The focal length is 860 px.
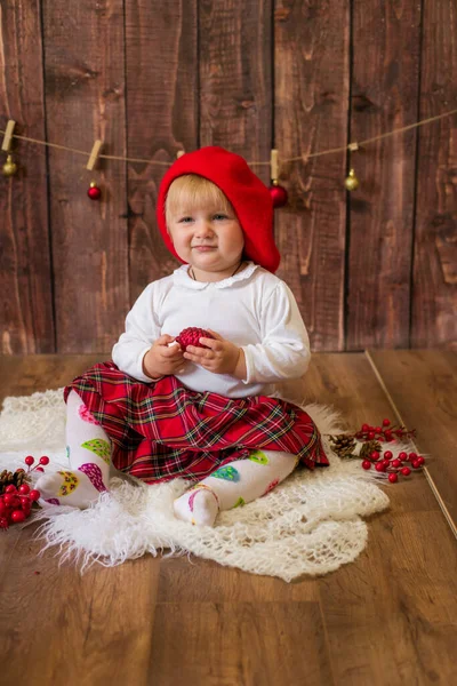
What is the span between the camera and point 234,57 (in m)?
2.04

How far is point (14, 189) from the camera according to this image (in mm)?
2105

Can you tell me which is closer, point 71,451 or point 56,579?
point 56,579

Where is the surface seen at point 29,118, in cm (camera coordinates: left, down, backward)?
(48, -54, -207)

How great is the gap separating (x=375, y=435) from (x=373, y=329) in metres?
0.62

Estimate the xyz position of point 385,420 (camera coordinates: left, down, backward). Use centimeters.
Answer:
(-30, 15, -165)

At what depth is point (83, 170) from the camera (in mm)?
2100

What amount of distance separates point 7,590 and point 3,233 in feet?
3.96

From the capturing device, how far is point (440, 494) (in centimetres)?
140

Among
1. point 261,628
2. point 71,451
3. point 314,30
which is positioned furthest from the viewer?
point 314,30

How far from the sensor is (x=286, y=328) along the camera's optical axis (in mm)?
1436

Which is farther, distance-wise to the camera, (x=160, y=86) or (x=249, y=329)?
(x=160, y=86)

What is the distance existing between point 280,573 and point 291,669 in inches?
7.6

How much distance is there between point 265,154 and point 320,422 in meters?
0.74

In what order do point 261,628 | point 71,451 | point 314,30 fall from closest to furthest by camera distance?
1. point 261,628
2. point 71,451
3. point 314,30

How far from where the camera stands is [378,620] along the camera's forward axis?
1.04 m

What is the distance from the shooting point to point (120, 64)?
2047mm

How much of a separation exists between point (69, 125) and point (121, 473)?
3.23 feet

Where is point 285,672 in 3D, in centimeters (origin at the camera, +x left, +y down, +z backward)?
(-6, 36, -95)

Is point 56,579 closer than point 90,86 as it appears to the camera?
Yes

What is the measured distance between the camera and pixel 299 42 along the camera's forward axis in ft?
6.69

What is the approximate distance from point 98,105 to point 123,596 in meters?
1.32

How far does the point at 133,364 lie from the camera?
1475 millimetres
